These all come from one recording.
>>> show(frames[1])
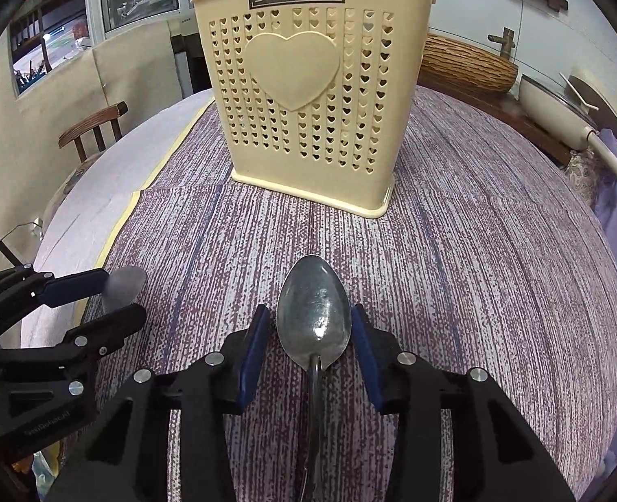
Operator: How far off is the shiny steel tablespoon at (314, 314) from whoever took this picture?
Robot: Approximately 11.2 centimeters
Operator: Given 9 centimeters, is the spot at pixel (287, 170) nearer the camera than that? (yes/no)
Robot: No
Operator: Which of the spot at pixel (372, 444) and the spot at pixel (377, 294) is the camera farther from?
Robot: The spot at pixel (377, 294)
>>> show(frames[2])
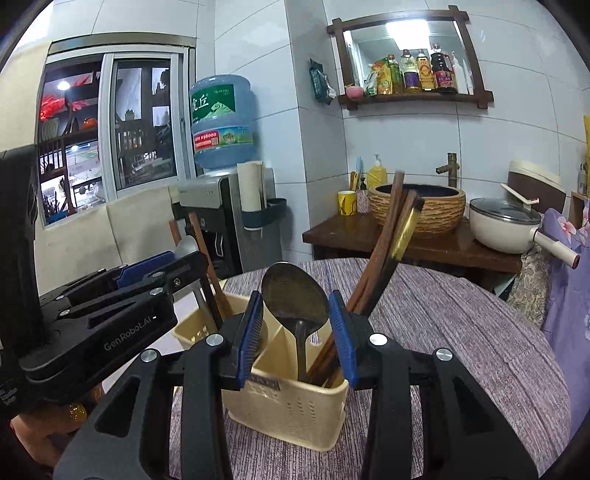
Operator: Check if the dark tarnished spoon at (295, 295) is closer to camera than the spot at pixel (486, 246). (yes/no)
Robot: Yes
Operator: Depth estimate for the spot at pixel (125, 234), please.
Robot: Approximately 73.2 centimeters
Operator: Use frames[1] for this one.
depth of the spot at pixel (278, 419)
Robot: Approximately 9.6 centimeters
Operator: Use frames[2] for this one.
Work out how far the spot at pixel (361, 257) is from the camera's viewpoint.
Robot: Approximately 77.2 centimeters
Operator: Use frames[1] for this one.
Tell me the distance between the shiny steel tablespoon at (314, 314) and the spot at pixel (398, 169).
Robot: Approximately 16.5 centimeters
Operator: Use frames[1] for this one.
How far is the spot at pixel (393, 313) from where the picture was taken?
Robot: Approximately 12.9 centimeters
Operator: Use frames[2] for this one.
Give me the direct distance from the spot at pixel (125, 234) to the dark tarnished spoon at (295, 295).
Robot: Approximately 91.9 centimeters
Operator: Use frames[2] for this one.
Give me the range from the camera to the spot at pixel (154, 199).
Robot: Approximately 83.0 centimeters
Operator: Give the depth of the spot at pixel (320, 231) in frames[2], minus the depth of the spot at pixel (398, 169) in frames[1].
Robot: 64.7 centimeters
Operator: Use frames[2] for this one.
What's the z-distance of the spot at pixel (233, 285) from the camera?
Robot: Approximately 51.7 centimeters
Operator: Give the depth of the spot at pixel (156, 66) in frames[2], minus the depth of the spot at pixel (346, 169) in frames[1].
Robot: 55.5 centimeters
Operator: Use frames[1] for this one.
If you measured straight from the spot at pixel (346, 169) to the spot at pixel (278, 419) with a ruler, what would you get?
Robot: Approximately 14.7 centimeters
